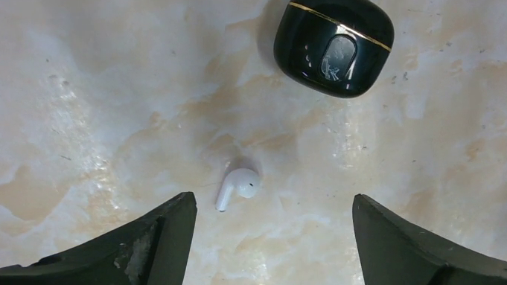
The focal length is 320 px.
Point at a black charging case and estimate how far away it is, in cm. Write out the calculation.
Pixel: (335, 30)
Opposite edges: (283, 16), (383, 65)
Apparent size = sqrt((383 - 283)^2 + (65 - 16)^2) = 111 px
True size: about 5.1 cm
Depth = focal length * true size / apparent size = 320 * 5.1 / 111 = 14.7 cm
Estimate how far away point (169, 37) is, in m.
0.149
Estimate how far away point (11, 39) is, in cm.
13.8
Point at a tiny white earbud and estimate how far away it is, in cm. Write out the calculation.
Pixel: (241, 180)
Opposite edges: (218, 196), (258, 176)
Apparent size = sqrt((258 - 218)^2 + (196 - 176)^2) = 45 px
True size: about 2.6 cm
Depth = focal length * true size / apparent size = 320 * 2.6 / 45 = 18.5 cm
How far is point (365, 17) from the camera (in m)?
0.139
